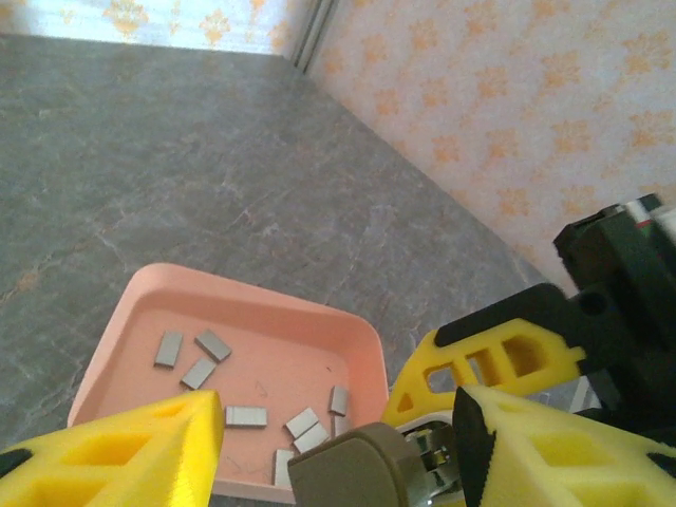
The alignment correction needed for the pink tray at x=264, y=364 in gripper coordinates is 5.5 centimeters to the left and 13.6 centimeters down.
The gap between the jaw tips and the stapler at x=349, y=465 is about 2.0 centimeters.
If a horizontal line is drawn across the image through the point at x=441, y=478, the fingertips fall above it.
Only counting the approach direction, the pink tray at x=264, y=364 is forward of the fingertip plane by 17.2 centimeters.
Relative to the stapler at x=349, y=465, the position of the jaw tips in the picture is higher.
